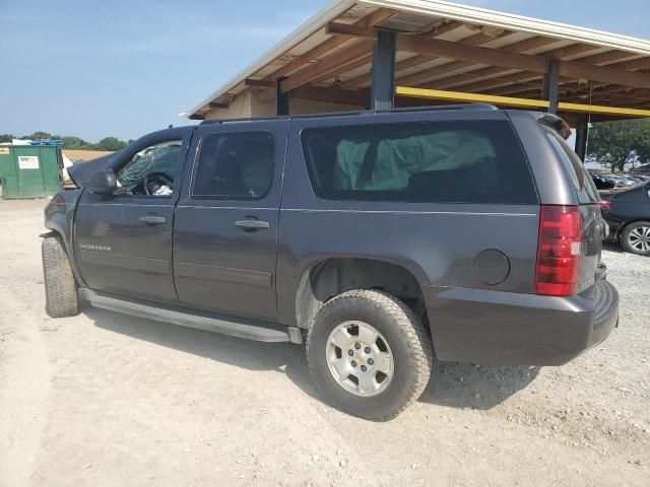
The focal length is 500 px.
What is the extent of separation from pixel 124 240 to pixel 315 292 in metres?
1.80

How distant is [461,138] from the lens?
2871 mm

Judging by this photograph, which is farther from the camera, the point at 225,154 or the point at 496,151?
the point at 225,154

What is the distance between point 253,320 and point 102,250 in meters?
1.67

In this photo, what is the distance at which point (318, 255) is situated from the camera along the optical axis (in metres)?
3.18

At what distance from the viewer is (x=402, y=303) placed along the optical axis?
307 cm

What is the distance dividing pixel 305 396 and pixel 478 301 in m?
1.42

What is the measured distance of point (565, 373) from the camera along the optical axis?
3.77 m

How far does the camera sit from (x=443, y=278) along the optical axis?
2.78 m

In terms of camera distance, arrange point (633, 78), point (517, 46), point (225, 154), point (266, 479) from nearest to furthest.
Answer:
point (266, 479) → point (225, 154) → point (517, 46) → point (633, 78)

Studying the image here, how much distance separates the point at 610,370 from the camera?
150 inches

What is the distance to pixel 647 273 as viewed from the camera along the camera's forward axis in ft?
23.0

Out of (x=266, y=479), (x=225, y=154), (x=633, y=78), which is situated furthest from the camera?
(x=633, y=78)

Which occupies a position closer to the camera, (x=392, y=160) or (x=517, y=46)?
(x=392, y=160)

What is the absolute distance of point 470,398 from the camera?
3.43 meters

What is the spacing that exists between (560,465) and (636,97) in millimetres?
13774

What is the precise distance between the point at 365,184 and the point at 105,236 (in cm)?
247

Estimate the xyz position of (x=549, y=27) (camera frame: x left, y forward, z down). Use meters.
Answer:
(-3.36, 7.48, -3.22)

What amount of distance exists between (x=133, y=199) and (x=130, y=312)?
954mm

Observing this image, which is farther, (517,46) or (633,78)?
(633,78)

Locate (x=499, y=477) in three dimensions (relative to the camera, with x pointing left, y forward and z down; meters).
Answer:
(-0.89, 2.55, 1.19)

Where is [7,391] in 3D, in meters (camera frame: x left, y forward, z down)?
(2.17, 3.43, 1.01)

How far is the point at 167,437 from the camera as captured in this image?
289 cm
